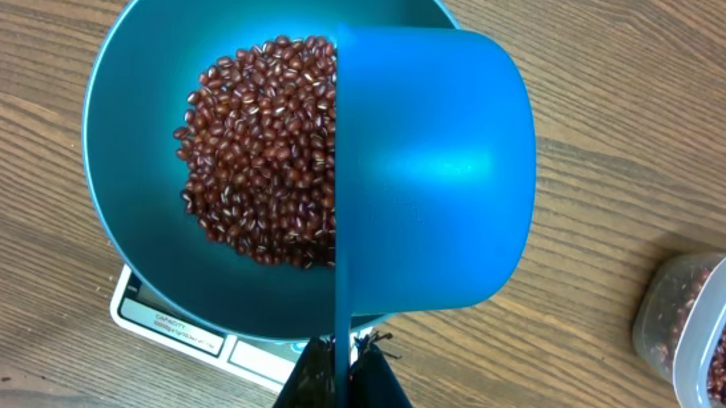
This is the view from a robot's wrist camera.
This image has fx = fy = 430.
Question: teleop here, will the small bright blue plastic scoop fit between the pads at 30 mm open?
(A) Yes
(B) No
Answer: (B)

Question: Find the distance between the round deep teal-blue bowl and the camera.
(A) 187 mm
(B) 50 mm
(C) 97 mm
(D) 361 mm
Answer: (A)

